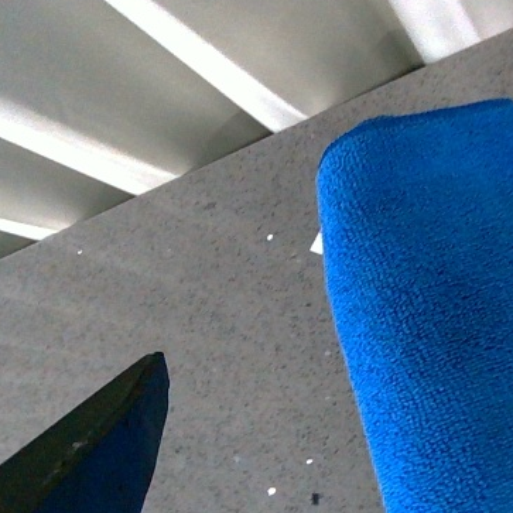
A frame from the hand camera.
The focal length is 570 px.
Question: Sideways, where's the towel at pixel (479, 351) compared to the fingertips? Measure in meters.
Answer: Right: 0.040 m.

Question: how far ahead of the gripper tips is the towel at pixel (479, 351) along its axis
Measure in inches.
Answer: 2.8 in.

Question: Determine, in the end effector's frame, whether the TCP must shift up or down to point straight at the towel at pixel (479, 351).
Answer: Down.

